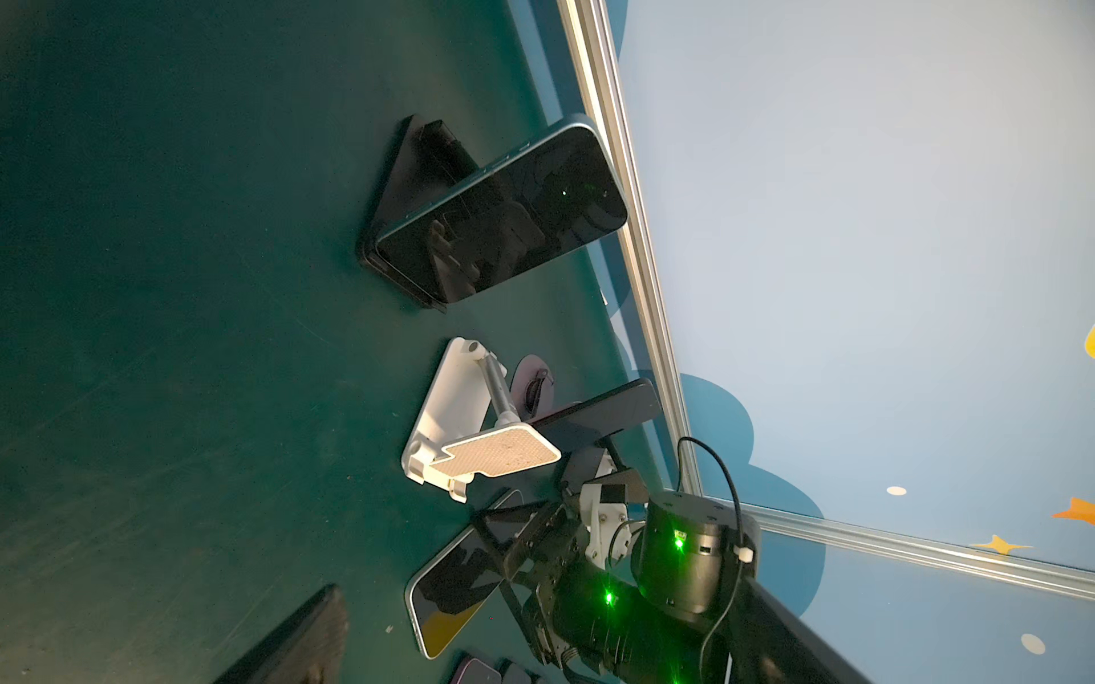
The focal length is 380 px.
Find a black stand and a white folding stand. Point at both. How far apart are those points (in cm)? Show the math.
Black stand: at (431, 165), depth ≈ 28.2 cm
White folding stand: at (450, 452), depth ≈ 25.8 cm
Difference in the image plane ≈ 19.4 cm
Depth difference = 28.2 − 25.8 = 2.4 cm
Straight-line distance = √(difference in the image plane² + depth difference²) = √(19.4² + 2.4²) = 19.5 cm
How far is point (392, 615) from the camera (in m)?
0.281
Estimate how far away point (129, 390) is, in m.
0.164
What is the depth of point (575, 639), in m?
0.247
